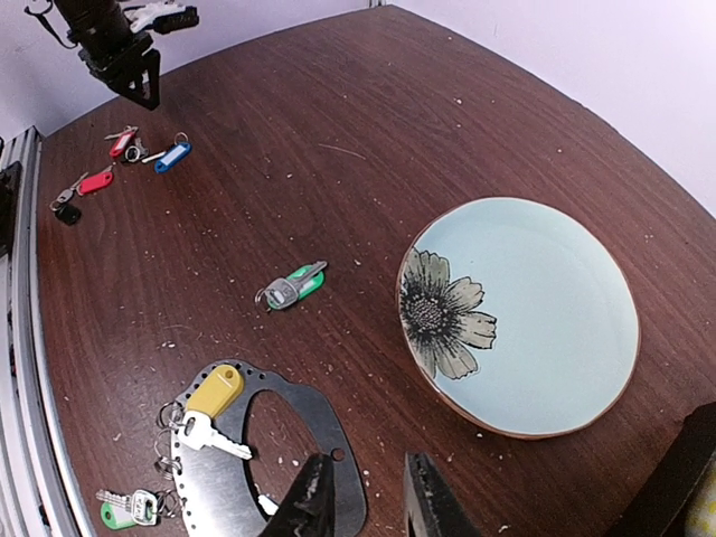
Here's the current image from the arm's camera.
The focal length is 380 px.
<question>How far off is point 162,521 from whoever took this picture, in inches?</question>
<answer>About 7.5 in from the camera.</answer>
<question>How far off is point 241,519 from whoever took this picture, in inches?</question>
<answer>About 7.6 in from the camera.</answer>
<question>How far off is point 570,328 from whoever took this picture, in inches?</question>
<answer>About 10.1 in from the camera.</answer>
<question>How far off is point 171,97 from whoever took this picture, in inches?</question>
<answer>About 18.0 in from the camera.</answer>
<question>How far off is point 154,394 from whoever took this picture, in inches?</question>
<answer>About 9.4 in from the camera.</answer>
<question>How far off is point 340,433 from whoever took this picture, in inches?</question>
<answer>About 9.0 in from the camera.</answer>
